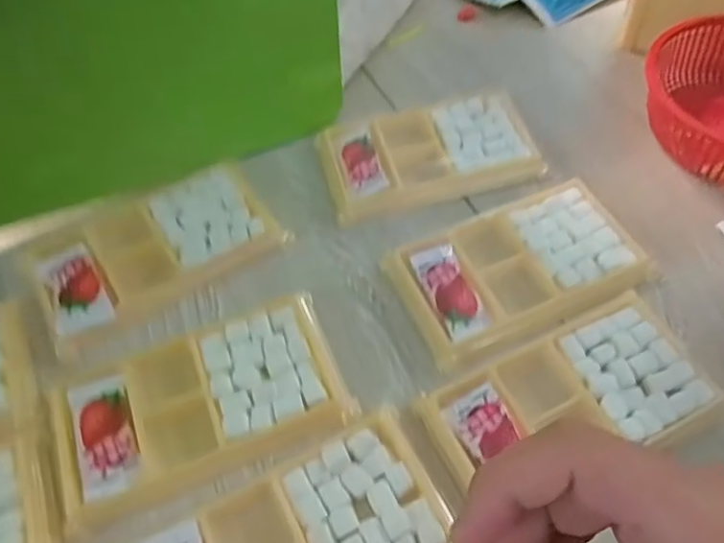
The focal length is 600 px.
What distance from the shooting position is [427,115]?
1.332 ft

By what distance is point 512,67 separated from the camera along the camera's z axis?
460mm

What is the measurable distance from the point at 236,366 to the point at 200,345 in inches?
0.91

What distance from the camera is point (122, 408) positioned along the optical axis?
29.9cm

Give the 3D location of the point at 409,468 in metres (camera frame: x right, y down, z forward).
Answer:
(0.022, 0.089, 0.273)

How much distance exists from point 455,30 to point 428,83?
0.071 metres

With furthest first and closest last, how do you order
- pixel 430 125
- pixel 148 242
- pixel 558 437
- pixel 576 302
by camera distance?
pixel 430 125, pixel 148 242, pixel 576 302, pixel 558 437

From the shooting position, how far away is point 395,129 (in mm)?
399

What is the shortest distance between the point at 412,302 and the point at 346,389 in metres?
0.060

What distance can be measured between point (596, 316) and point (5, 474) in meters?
0.297

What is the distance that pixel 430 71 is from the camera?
454 millimetres

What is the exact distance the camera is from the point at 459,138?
395mm

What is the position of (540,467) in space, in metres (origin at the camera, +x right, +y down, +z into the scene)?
(0.046, 0.050, 0.153)

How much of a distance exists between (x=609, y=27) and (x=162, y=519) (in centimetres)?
46.5

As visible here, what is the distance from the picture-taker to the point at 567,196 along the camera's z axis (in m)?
0.360

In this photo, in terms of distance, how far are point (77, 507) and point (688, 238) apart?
35.3 centimetres

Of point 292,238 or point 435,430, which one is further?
point 292,238

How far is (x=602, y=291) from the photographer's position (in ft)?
1.047

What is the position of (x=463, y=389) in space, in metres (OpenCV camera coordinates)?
(0.050, 0.058, 0.292)

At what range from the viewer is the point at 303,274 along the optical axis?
13.86 inches

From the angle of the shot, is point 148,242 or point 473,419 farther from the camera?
point 148,242

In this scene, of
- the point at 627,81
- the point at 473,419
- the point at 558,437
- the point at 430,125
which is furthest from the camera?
the point at 627,81

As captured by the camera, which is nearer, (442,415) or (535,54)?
(442,415)
